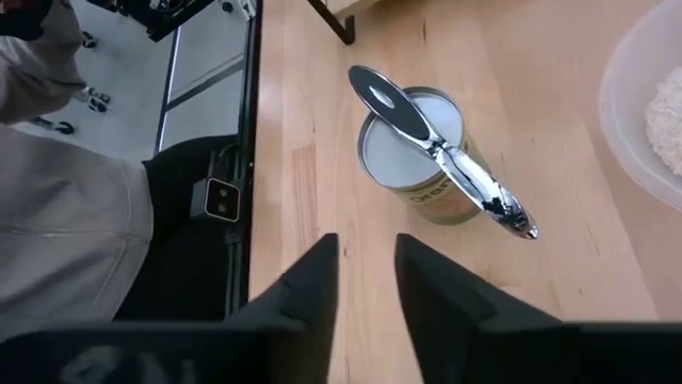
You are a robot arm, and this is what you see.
Which direction, left or right, would a camera pan that heads away from the silver utensil near (448, 160)? Answer: left
Which way should the camera turn, left or right, for the silver utensil near (448, 160) to leave the frame before whatever is at the centre of the current view does? Answer: left
